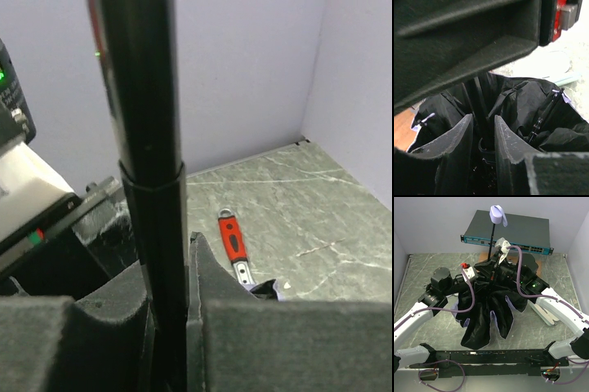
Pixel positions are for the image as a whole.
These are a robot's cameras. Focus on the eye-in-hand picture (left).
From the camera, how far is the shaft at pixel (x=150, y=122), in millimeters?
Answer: about 45 millimeters
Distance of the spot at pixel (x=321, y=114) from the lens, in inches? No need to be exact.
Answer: about 32 inches
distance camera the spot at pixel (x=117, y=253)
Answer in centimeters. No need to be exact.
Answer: about 16 centimeters
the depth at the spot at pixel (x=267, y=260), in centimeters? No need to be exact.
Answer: about 62 centimeters
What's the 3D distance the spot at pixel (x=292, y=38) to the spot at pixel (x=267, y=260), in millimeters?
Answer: about 457 millimeters
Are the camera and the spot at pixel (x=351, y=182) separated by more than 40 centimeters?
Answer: yep
